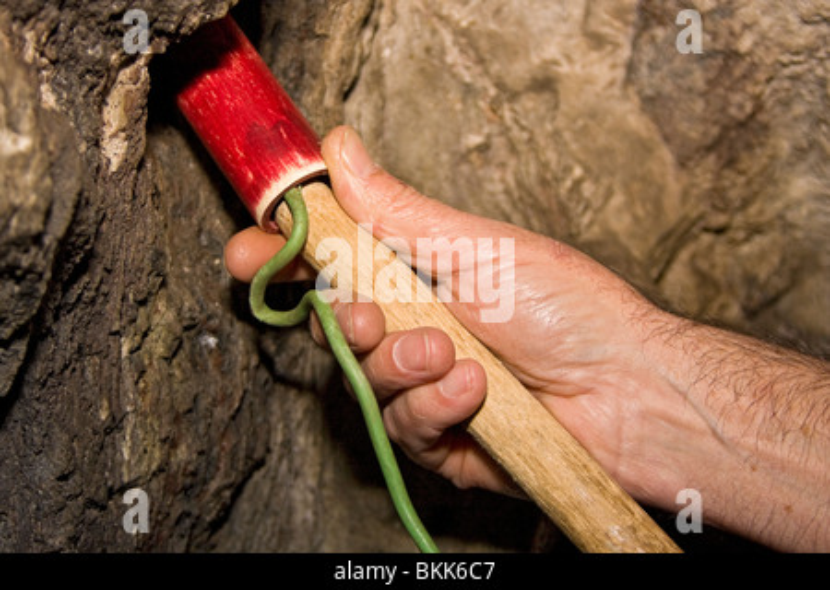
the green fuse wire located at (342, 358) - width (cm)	0.6
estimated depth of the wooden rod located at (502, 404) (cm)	41.5
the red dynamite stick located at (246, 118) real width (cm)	3.4
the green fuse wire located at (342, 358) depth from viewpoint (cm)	41.7
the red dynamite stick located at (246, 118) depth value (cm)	40.9
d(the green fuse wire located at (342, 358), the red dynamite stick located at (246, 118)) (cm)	9.0
